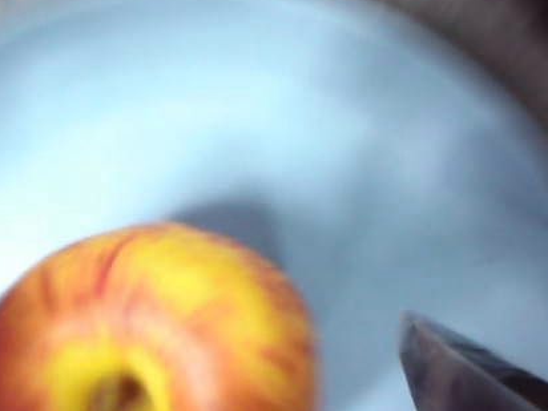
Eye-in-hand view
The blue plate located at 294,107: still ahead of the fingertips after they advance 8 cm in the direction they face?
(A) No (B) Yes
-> (A) No
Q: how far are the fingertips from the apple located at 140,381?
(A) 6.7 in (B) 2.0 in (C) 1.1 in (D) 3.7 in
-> (C) 1.1 in
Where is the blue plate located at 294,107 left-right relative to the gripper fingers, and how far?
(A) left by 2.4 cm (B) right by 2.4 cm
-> (B) right by 2.4 cm
